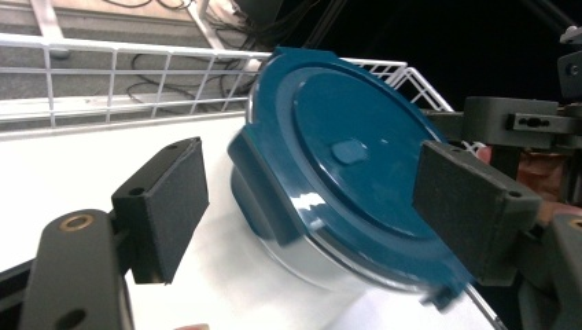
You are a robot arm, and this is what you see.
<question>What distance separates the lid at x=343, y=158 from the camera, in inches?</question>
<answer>It's roughly 5.4 inches from the lens.</answer>
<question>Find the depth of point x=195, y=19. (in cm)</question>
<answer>About 179.6 centimetres from the camera.</answer>
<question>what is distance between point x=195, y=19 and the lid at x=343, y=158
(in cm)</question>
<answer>197.1 centimetres or so.</answer>
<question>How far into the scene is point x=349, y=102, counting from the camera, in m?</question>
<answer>0.178 metres from the camera.</answer>
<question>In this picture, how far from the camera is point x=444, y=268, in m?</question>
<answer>0.132 metres or so.</answer>
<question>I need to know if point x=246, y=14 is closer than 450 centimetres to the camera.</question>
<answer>yep</answer>
